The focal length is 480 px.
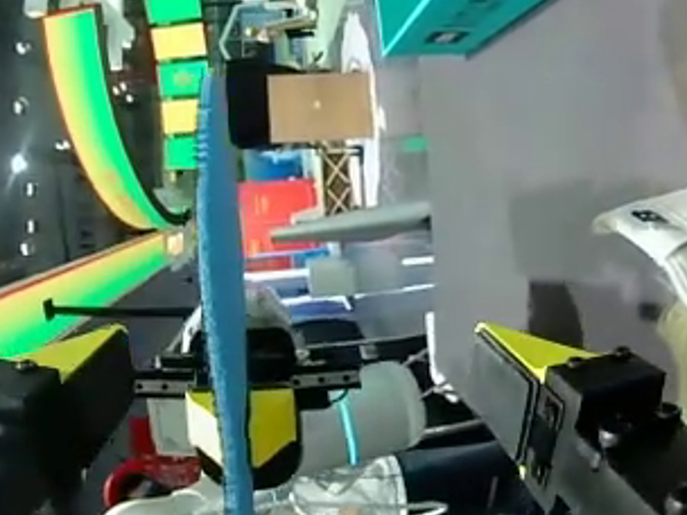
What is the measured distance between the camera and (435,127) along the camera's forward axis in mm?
925

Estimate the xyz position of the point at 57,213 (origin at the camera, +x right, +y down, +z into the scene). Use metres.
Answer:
(-4.656, -0.553, 6.861)

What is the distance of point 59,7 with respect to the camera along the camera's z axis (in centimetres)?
605.9

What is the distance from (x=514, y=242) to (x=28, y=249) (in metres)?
7.409

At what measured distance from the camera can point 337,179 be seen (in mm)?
5508

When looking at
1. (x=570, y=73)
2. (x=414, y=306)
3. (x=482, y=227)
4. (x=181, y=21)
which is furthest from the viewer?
(x=181, y=21)

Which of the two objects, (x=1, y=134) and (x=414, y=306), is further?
(x=1, y=134)

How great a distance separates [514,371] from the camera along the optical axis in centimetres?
9.6

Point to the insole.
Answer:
(220, 299)

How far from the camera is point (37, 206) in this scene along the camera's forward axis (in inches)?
247.70

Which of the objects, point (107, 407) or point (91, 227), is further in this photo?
point (91, 227)

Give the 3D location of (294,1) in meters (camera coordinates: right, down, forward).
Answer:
(-0.684, -3.759, 6.332)

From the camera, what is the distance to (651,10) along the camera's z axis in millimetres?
297

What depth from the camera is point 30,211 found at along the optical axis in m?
6.128

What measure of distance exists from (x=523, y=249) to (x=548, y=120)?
0.595 feet

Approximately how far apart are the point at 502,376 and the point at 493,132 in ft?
2.043

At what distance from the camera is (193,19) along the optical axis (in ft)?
21.601

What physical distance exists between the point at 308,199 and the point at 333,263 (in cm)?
89.9
